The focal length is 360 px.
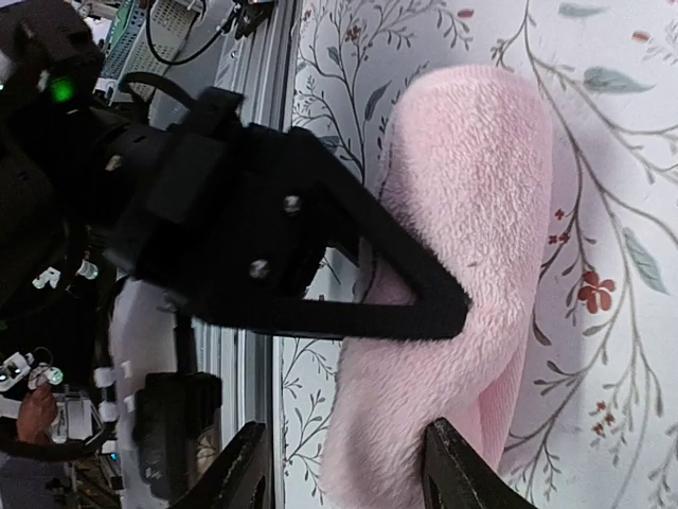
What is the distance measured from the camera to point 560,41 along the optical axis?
0.127 meters

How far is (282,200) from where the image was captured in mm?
104

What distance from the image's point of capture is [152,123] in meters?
0.675

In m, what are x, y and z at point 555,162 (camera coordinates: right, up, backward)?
(0.089, 0.037, -0.128)

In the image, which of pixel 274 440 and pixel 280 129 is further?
pixel 280 129

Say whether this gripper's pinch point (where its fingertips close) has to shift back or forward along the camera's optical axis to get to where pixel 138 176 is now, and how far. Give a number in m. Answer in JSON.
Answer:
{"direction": "forward", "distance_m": 0.026}

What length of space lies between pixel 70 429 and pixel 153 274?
1.012 metres

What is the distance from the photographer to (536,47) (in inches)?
5.38

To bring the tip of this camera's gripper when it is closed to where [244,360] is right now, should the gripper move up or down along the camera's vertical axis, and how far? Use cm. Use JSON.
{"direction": "down", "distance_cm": 3.0}

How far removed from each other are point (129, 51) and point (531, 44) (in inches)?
33.08

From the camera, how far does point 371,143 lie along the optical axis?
0.204 m

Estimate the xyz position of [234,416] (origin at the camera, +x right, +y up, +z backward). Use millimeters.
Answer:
(-84, -131, -260)

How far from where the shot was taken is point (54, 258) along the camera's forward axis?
0.119m

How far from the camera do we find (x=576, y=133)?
122mm

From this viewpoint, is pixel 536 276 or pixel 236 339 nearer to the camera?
pixel 536 276

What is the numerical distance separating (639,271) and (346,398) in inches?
4.45

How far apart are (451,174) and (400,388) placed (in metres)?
0.065

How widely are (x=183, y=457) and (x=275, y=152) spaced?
106mm

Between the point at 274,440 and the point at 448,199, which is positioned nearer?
the point at 448,199

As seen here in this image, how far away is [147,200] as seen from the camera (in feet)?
0.292

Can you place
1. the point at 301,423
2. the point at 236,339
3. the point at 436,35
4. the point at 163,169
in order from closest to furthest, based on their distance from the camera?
the point at 163,169
the point at 436,35
the point at 301,423
the point at 236,339

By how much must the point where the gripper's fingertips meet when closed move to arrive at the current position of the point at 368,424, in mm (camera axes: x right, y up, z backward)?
(7, 0, -7)

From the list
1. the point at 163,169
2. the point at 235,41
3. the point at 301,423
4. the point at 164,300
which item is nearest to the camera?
the point at 163,169

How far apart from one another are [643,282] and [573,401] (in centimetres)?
5.1

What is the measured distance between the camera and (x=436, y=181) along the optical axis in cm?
10.6

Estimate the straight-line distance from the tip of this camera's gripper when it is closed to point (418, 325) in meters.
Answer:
0.038

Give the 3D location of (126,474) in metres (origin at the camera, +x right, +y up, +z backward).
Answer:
(-0.396, -0.412, -0.500)
